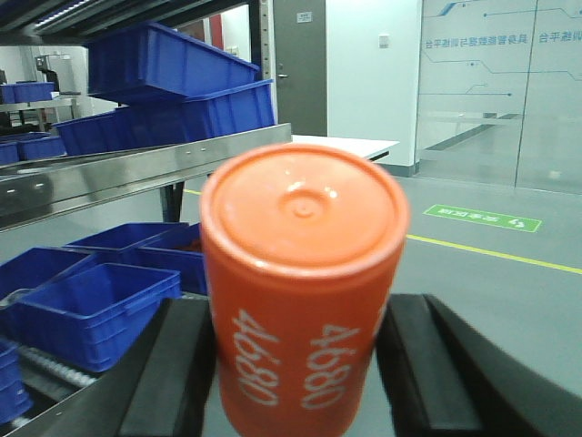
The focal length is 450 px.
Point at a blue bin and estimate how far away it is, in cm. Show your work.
Position in the image: (142, 63)
Opposite edges: (169, 27), (175, 99)
Apparent size = sqrt((175 - 169)^2 + (99 - 27)^2) = 72 px
True size: about 19.0 cm
Distance = focal length * true size / apparent size = 450 * 19.0 / 72 = 118.8 cm
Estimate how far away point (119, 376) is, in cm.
8.6
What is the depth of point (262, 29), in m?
1.379
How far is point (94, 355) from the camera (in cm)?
120.2
